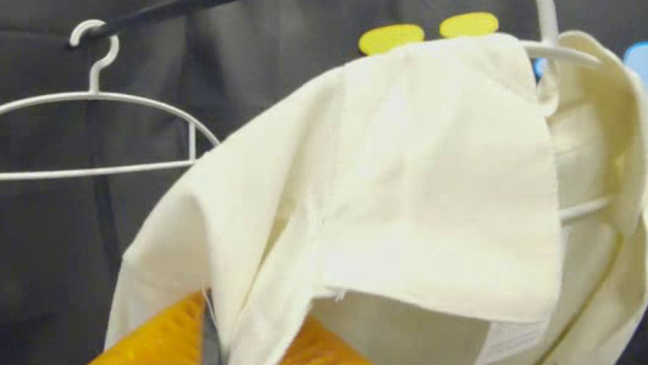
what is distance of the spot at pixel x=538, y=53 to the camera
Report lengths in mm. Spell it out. One hundred seventy millimetres.
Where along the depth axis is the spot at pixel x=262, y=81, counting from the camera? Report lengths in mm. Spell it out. Nine hundred nineteen millimetres.
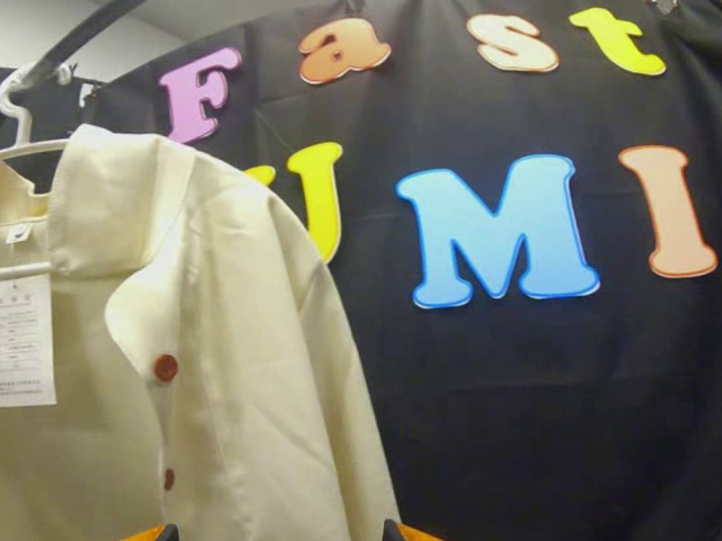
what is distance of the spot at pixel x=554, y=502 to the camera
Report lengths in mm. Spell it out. Six hundred sixty-three millimetres.
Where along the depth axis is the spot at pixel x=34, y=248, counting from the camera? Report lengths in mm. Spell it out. Two hundred six millimetres.
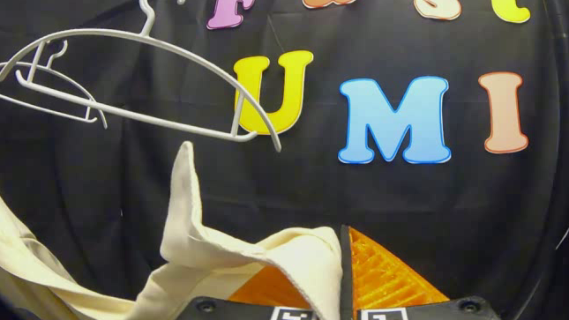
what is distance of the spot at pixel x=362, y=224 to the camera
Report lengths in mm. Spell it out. Eight hundred forty-two millimetres.
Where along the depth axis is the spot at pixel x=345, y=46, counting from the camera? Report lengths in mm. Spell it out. Eight hundred thirty-eight millimetres.
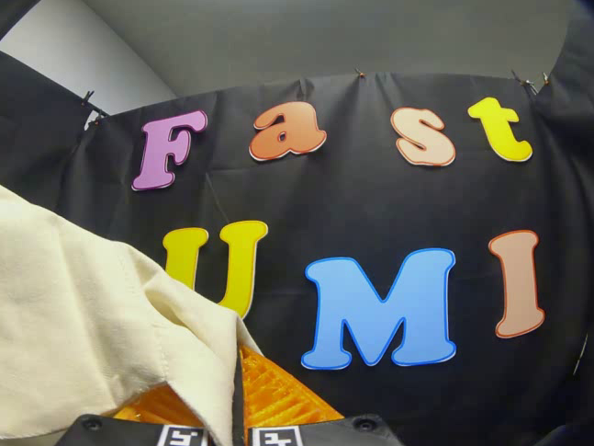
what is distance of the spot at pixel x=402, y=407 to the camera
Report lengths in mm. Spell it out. Four hundred ninety-four millimetres.
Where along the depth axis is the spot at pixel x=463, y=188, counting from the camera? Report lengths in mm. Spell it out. Six hundred sixty-nine millimetres.
